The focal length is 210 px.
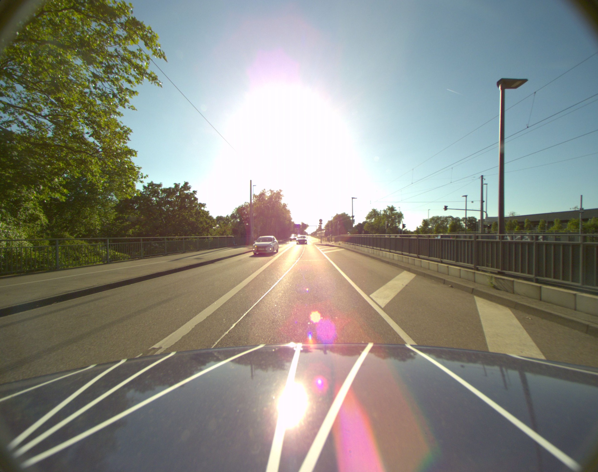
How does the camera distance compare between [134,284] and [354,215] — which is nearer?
[134,284]

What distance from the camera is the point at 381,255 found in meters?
12.1

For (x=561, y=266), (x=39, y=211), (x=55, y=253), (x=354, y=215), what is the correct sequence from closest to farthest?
(x=561, y=266)
(x=55, y=253)
(x=39, y=211)
(x=354, y=215)

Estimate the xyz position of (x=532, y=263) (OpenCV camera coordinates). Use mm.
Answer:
(4630, 506, 4193)

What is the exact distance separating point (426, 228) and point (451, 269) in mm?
75064

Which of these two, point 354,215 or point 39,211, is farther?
point 354,215

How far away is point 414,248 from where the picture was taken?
8.71 metres

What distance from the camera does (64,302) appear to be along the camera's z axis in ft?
17.9

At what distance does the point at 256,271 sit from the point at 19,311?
21.7ft

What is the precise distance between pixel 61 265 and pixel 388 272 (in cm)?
1409

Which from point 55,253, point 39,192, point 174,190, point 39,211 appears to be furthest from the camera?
point 174,190

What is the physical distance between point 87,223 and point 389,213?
72.4 m

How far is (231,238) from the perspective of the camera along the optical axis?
2701 centimetres

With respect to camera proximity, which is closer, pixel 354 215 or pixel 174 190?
pixel 354 215

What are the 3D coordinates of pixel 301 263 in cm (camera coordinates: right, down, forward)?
(8, 140, 1193)

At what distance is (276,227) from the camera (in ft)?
239

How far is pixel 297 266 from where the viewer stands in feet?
35.6

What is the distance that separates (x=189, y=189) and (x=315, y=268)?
2688 cm

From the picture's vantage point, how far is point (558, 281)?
372 centimetres

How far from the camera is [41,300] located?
5.39m

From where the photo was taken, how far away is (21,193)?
8.95 metres

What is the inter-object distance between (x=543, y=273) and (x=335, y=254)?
1232 centimetres

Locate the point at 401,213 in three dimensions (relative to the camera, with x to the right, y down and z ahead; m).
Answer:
(34.01, -8.38, 70.81)
